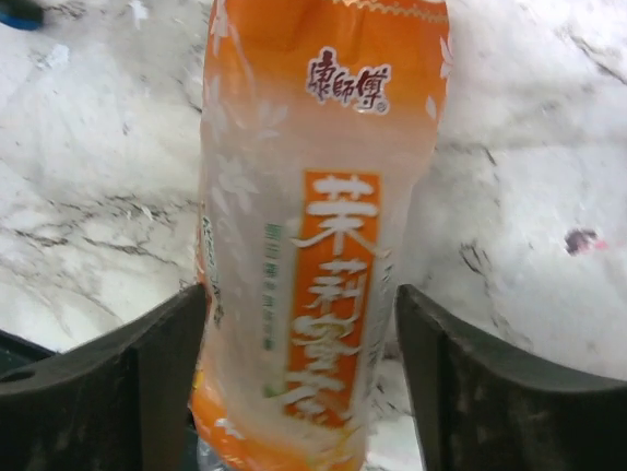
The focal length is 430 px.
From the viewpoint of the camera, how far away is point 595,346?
0.149 m

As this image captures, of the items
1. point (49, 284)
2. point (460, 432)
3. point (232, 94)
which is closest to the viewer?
point (460, 432)

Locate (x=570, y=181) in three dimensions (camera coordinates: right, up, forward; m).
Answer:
(0.081, 0.017, 0.134)

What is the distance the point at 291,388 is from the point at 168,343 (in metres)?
0.045

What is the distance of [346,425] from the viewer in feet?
0.476

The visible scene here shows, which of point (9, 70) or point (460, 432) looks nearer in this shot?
point (460, 432)

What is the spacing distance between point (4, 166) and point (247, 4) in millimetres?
156

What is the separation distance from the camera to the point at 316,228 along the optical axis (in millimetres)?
117

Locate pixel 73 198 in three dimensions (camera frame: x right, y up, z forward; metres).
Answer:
(-0.107, 0.017, 0.191)

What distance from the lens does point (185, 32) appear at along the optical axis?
0.151 metres

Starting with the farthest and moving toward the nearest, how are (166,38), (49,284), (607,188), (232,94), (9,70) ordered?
(49,284) → (9,70) → (166,38) → (607,188) → (232,94)

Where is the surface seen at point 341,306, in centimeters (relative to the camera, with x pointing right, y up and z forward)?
(0.8, -2.1, 12.7)

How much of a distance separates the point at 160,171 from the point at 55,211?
0.206ft

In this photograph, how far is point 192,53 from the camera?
0.502 feet

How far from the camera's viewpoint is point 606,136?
0.127 metres

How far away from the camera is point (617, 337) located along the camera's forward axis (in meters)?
0.146

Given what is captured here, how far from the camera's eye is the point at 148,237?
0.612ft

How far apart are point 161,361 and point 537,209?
0.124 metres

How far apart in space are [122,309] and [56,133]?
0.084 m

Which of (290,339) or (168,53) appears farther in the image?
(168,53)

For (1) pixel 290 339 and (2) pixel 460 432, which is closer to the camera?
(2) pixel 460 432

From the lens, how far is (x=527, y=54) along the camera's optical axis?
0.125 meters

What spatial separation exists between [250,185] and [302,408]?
76 millimetres
